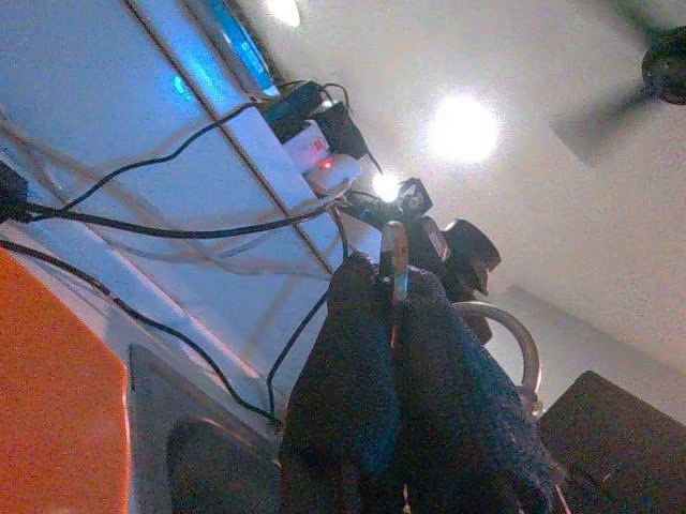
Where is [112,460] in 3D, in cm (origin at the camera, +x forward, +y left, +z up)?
(15.7, 8.6, -7.4)

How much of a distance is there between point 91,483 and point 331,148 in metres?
0.439

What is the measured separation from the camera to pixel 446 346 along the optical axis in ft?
0.224

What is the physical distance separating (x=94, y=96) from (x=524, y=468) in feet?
1.374

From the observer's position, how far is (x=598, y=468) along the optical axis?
623mm

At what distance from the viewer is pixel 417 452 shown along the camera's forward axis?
0.199 ft

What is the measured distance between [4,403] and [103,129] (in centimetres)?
28.5

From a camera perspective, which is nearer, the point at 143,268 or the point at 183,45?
the point at 183,45

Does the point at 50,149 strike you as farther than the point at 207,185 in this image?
No

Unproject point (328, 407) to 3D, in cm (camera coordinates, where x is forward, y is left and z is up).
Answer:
(5.9, 0.2, -2.0)

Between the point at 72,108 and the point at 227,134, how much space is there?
12.8 cm

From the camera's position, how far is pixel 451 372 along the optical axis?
64 mm

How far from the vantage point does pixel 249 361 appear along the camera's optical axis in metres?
0.531

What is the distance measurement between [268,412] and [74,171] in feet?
1.144

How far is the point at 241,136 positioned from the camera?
415 mm

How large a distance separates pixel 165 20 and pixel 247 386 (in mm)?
392

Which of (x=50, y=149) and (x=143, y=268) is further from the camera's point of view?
(x=143, y=268)

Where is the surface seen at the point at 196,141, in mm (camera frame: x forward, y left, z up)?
(410, 142, 111)

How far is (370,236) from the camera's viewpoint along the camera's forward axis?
0.504 metres

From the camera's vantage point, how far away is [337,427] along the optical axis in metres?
0.057

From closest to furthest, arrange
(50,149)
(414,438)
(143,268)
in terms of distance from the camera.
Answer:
(414,438), (50,149), (143,268)

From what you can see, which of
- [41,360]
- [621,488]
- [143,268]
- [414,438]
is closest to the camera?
[414,438]

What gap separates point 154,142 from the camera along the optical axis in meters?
0.394
